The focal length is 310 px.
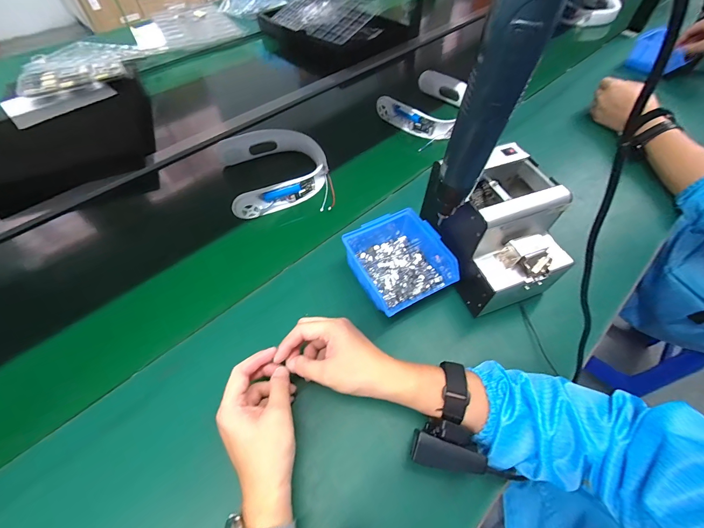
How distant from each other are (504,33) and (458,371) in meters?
0.302

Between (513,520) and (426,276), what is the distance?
13.33 inches

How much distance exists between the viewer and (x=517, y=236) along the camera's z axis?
415 millimetres

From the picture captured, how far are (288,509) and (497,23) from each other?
394mm

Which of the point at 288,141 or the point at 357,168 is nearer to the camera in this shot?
the point at 357,168

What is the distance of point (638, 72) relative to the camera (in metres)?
0.876

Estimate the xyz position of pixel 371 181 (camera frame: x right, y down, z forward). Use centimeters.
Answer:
(3.7, -15.5, 57.9)

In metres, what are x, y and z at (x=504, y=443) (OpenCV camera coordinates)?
(0.152, 0.178, 0.305)

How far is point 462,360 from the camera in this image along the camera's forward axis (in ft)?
1.395

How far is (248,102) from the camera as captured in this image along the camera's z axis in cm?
165.5

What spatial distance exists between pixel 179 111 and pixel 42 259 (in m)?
1.078

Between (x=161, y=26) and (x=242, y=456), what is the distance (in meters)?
1.432

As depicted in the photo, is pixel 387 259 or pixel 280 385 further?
pixel 387 259

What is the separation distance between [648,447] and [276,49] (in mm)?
1325

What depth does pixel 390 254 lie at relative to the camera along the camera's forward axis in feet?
1.594

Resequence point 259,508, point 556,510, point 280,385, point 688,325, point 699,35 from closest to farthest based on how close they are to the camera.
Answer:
point 259,508, point 280,385, point 556,510, point 688,325, point 699,35

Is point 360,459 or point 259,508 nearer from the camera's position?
point 259,508

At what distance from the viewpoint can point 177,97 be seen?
171.8cm

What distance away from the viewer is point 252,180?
720 mm

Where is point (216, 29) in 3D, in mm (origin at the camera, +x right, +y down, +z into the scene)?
(-453, -784, 1027)

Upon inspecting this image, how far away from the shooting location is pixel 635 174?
593 millimetres

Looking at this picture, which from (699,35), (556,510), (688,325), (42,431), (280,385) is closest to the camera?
(280,385)

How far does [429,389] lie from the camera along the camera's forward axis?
12.68 inches
